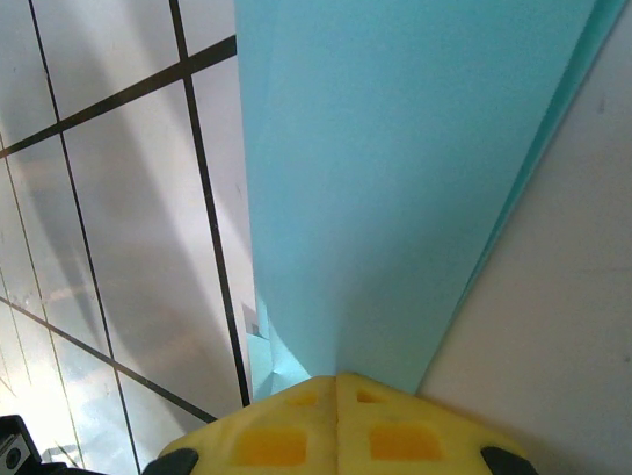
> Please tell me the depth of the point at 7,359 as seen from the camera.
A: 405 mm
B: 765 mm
A
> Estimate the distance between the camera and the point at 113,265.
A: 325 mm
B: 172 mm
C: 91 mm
B
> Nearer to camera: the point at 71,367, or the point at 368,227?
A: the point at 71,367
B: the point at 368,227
B
